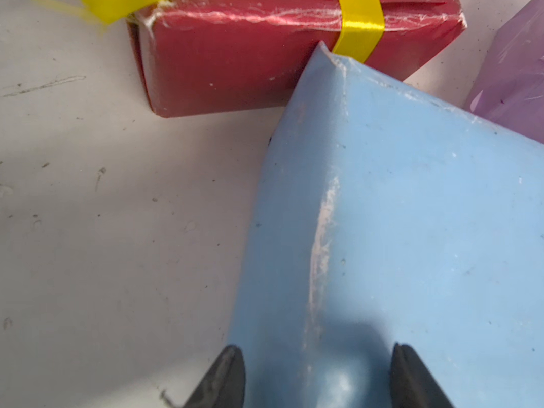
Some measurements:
Q1. Does the bare light blue box at (x=412, y=240) lie on the left-hand or right-hand side of the gripper?
A1. right

Q2. Going by the picture from the wrist, should the gripper shift up or shift down to point at the bare light blue box at (x=412, y=240)?
A2. up

Q3. From where this photo was taken, how far away is the bare light blue box at (x=412, y=240)?
A3. around 108 millimetres

